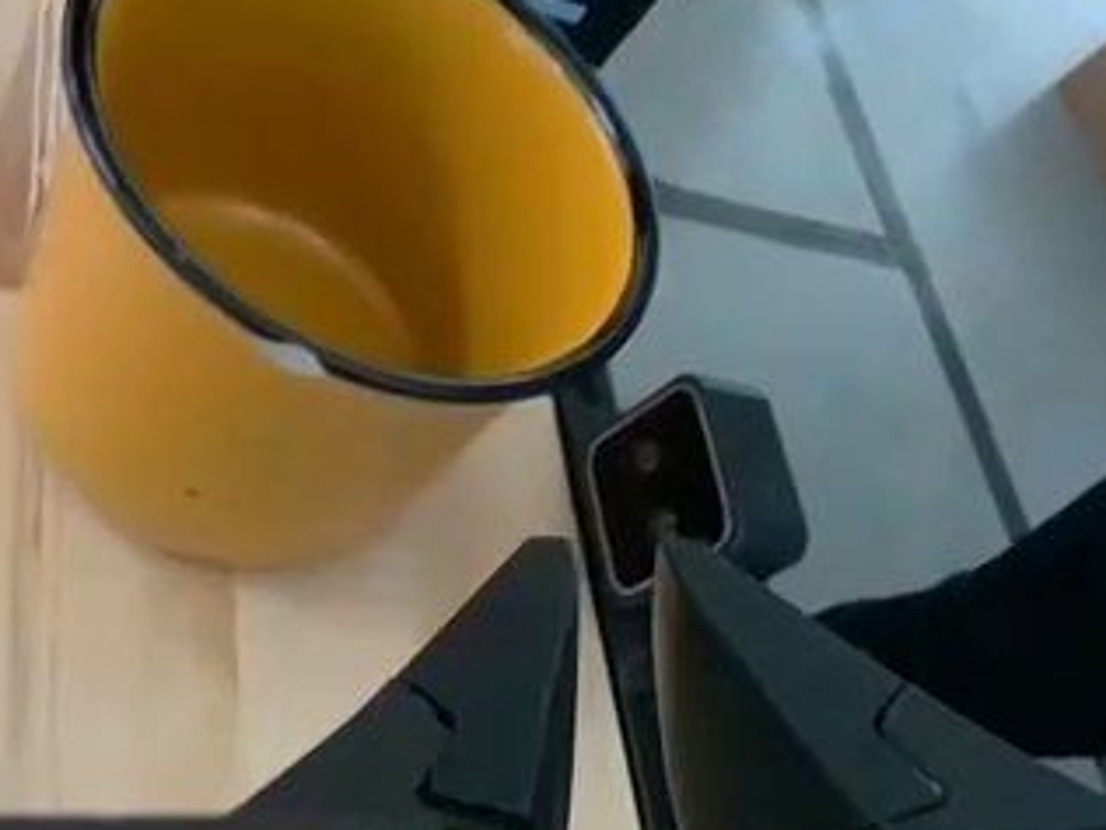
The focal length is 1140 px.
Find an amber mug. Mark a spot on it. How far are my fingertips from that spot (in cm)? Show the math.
Where the fingertips would meet: pixel (634, 598), depth ≈ 11.0 cm
Amber mug: pixel (348, 250), depth ≈ 26.8 cm
Ahead = object depth - fingertip depth = 26.8 - 11.0 = 15.8 cm
Right of the fingertips ≈ -5.3 cm
Down from the fingertips ≈ -5.4 cm
Distance = √(ahead² + right² + down²) = √(15.8² + (-5.3)² + (-5.4)²) = 17.5 cm
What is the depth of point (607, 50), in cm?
72.6
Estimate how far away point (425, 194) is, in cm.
25.3
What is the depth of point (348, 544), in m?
0.254
